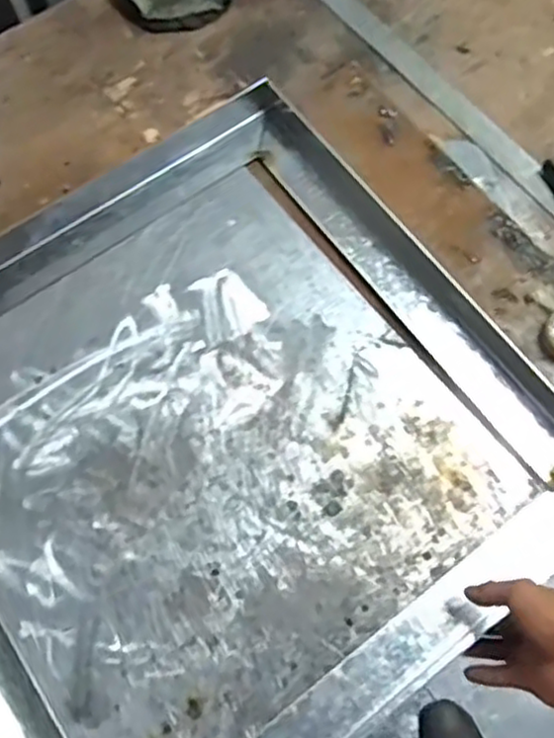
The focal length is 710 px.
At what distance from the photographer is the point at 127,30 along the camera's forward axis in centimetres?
97.1

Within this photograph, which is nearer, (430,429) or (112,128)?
(430,429)

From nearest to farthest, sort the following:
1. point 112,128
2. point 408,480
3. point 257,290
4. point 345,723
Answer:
1. point 345,723
2. point 408,480
3. point 257,290
4. point 112,128

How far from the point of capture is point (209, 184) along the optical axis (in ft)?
2.77

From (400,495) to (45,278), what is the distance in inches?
18.18

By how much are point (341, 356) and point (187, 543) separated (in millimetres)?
254

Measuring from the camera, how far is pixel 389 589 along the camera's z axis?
689 millimetres

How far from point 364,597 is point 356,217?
1.398 feet

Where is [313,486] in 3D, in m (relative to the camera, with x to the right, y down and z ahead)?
(0.037, 0.119, 0.726)

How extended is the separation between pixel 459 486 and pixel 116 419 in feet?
1.19

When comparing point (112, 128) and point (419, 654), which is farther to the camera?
point (112, 128)

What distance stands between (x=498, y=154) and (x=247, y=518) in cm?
54.2

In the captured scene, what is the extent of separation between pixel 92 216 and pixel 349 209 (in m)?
0.30

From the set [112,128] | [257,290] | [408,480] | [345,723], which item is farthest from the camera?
[112,128]

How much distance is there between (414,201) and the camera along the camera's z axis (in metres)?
0.83

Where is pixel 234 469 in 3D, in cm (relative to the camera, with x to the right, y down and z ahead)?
(-4.3, 10.3, 73.3)

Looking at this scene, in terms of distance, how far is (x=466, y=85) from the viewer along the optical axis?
0.92 m

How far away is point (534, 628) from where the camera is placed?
0.55 m

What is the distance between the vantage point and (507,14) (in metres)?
0.95

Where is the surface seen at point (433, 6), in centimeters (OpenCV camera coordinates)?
(22.1, -51.1, 97.2)

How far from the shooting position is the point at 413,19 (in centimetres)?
96.7

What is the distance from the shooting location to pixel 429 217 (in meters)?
0.82

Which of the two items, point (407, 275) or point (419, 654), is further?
point (407, 275)
